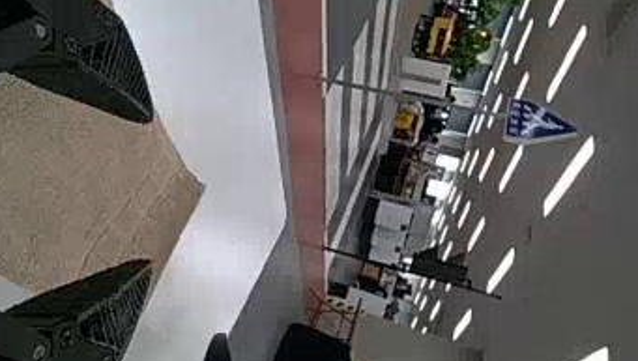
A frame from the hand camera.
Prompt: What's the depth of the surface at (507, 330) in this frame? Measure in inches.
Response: 229.6 inches.

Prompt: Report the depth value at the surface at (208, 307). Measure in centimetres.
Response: 58.9 centimetres.

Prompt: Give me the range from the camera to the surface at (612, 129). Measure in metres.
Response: 4.328 metres.

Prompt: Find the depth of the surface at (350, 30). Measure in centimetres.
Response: 422.5 centimetres.

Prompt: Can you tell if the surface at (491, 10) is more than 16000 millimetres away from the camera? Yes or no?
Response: No.

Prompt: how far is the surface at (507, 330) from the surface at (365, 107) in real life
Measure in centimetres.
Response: 382.9 centimetres.

